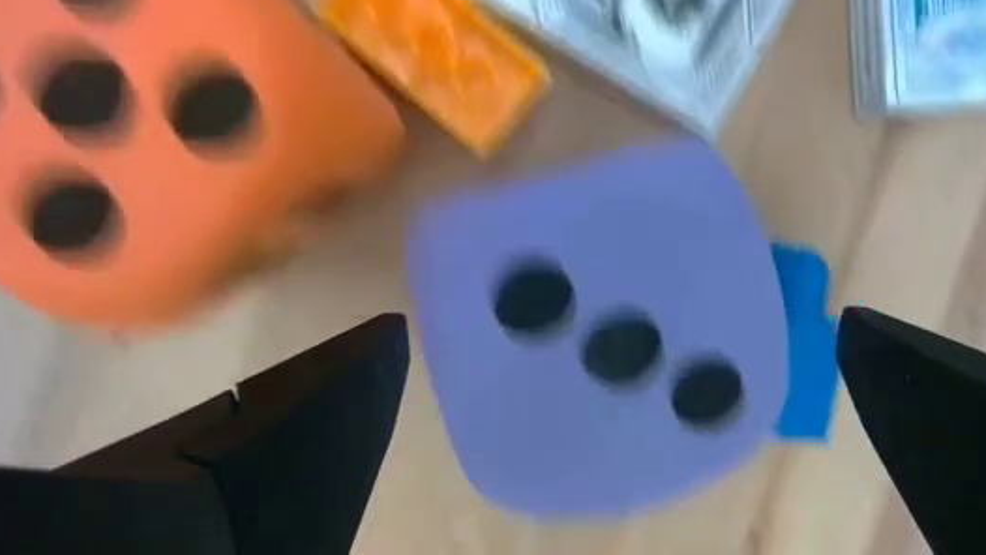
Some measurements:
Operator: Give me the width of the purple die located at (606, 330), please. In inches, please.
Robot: 3.0 in
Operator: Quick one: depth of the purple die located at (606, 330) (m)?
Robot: 0.126 m
